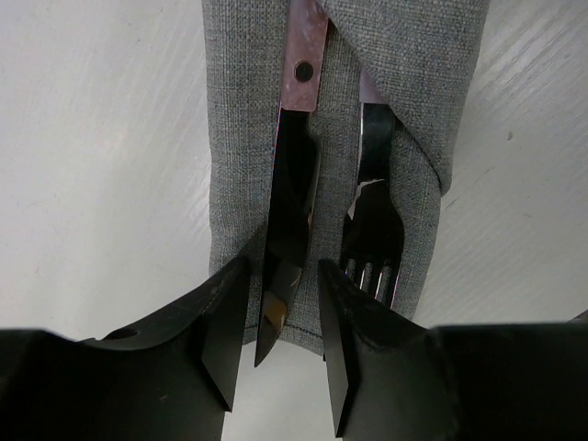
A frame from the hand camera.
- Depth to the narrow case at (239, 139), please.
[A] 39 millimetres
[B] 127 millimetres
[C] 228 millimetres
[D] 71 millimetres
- [B]
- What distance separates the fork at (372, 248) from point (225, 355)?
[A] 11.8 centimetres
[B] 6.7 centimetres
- [B]
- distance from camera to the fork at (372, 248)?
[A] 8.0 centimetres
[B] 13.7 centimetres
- [B]
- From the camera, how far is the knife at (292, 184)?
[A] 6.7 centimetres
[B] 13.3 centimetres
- [B]
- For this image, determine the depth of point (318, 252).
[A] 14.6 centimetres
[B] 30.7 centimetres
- [A]
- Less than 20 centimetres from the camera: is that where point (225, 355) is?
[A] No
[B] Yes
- [B]
